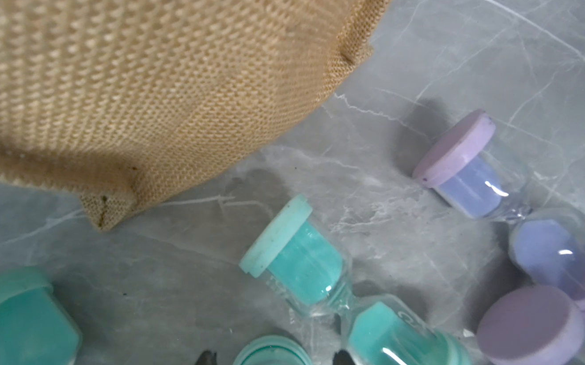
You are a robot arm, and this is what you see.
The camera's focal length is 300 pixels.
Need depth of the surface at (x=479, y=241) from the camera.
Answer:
Approximately 6.8 inches
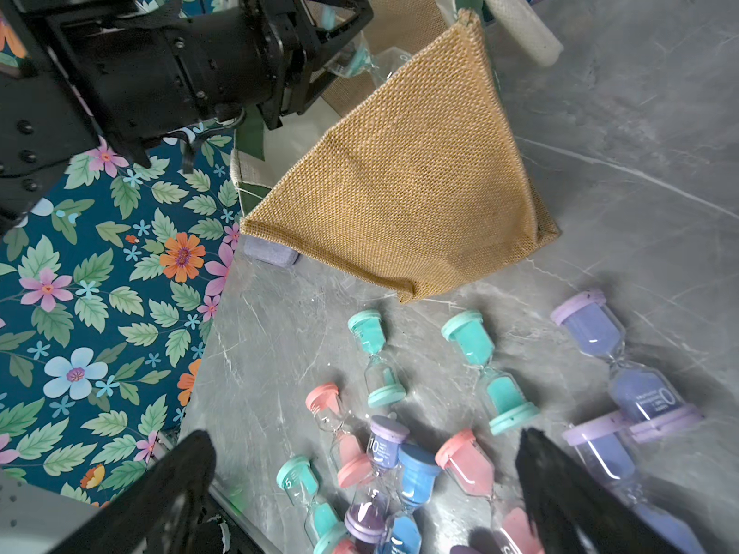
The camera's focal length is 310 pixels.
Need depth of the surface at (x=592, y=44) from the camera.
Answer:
Approximately 13.9 inches
